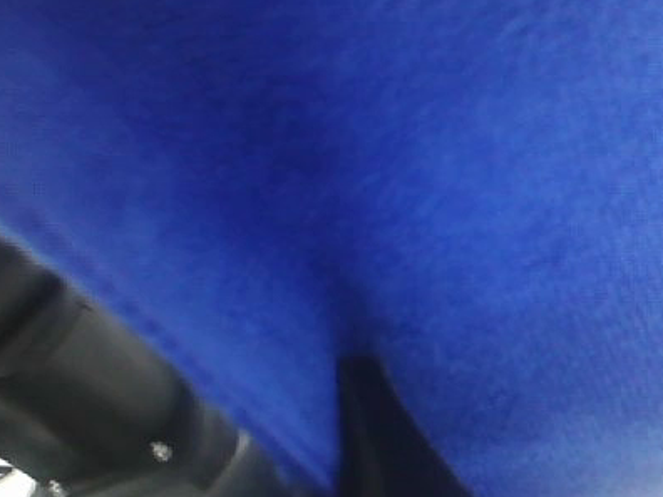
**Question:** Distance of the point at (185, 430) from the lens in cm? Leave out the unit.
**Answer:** 42.2

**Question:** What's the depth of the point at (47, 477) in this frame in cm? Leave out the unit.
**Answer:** 43.2

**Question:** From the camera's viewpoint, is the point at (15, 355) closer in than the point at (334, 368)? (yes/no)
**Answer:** no

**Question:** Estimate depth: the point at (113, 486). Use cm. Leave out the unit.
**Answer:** 42.0

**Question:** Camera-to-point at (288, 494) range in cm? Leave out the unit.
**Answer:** 8.4

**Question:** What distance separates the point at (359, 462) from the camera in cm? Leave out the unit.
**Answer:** 9.1

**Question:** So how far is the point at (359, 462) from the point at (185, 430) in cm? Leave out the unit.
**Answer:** 34.6

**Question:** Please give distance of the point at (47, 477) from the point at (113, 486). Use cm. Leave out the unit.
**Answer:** 3.8

